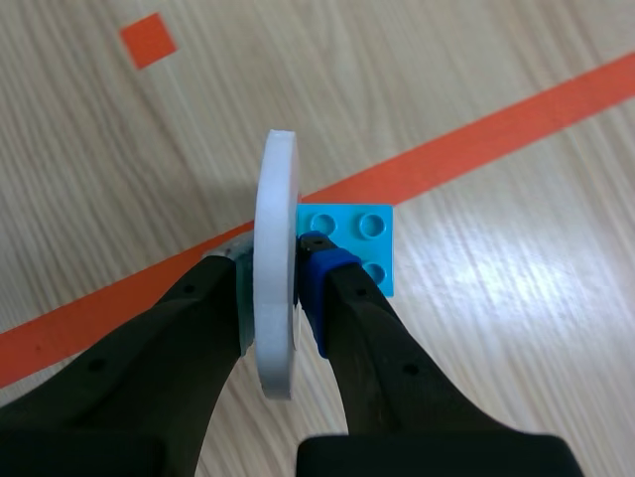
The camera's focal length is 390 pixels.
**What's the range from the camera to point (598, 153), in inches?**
7.2 in

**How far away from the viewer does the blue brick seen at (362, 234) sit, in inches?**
5.2 in

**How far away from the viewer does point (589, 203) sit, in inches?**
7.1 in

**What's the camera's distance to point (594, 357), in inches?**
6.9 in

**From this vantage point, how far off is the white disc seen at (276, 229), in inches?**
3.2 in

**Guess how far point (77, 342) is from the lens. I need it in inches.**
6.2 in

